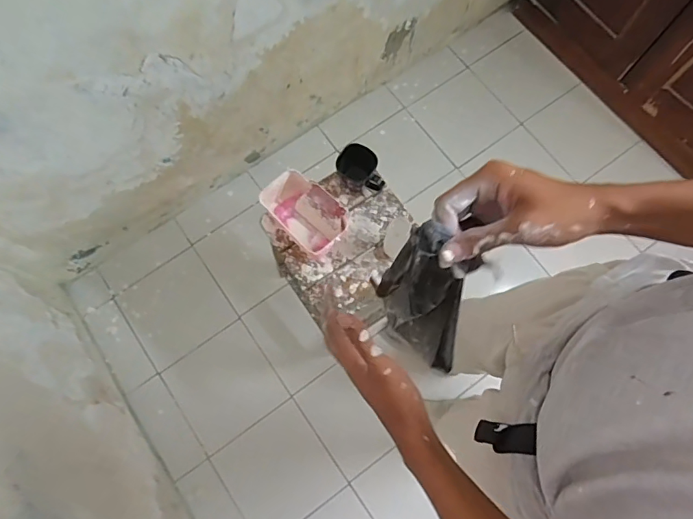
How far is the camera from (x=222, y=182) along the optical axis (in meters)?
1.59

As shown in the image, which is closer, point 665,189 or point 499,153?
point 665,189

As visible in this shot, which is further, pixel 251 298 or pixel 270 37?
pixel 251 298

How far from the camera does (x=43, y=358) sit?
1.18m

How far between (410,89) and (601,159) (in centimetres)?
73.0

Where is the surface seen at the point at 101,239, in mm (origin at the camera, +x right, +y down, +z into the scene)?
(-759, -63, 1429)

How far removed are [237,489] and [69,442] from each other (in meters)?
0.52

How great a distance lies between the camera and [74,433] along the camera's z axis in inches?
42.59

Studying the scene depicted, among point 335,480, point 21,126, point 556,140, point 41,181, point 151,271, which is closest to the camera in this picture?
point 21,126

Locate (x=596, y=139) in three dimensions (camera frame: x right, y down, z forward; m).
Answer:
(0.893, -0.428, 1.647)

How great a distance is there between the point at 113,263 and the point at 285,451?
826mm

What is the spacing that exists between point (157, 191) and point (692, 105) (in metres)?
1.66

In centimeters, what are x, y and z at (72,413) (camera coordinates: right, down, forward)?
(-67.3, 37.9, 113.3)

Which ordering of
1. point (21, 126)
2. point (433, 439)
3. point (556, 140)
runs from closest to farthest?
point (433, 439) → point (21, 126) → point (556, 140)

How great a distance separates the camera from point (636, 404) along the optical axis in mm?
327

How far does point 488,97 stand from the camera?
169.2 centimetres

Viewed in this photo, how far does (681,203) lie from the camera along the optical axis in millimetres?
345

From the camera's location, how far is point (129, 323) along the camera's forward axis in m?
1.48

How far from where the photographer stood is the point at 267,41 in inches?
45.97

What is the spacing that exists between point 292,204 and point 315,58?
567 mm

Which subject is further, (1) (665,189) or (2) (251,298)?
(2) (251,298)

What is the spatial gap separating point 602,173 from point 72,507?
5.922 ft

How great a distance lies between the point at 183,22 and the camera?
97.7 centimetres
